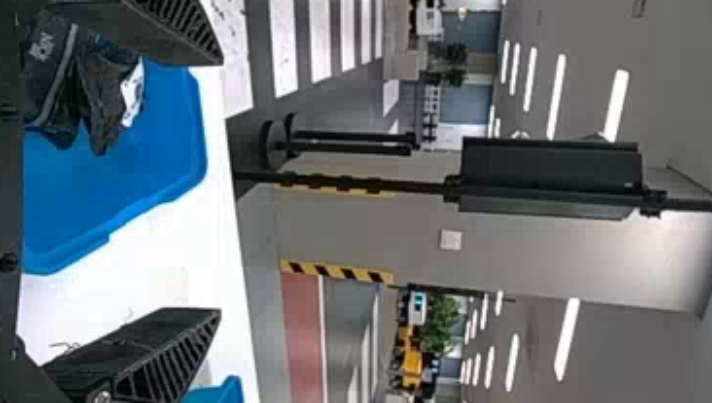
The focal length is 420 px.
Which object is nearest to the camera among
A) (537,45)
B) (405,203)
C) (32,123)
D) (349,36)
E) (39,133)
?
(32,123)

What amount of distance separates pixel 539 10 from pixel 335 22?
228.31 inches

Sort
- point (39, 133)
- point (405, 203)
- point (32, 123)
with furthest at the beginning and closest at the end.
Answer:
point (405, 203), point (39, 133), point (32, 123)

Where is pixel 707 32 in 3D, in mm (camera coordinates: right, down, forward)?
(2282, -1101, 2567)

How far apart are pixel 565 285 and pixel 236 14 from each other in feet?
8.046

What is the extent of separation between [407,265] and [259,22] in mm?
1736

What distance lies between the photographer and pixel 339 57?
13.078ft

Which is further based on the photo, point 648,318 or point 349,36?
point 349,36

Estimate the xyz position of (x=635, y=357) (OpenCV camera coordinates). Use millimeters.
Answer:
(2195, 1226, 3220)

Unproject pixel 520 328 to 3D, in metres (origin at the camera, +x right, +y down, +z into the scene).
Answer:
(2.820, 2.167, 7.133)

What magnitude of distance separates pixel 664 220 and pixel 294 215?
221.2cm

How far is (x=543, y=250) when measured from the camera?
251.9cm

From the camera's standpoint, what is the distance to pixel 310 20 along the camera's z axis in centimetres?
313.1

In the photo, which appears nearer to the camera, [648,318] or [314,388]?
[648,318]

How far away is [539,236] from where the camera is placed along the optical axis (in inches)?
98.22

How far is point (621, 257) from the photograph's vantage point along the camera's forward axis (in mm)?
2426

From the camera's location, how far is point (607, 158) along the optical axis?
1633mm

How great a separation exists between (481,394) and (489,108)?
8177 mm

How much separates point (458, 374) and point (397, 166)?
1013.1 cm

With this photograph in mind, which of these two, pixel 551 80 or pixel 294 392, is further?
pixel 551 80

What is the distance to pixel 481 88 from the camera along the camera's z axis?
12.884 meters

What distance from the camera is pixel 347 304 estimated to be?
207.45 inches

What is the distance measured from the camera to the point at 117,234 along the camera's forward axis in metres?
0.485
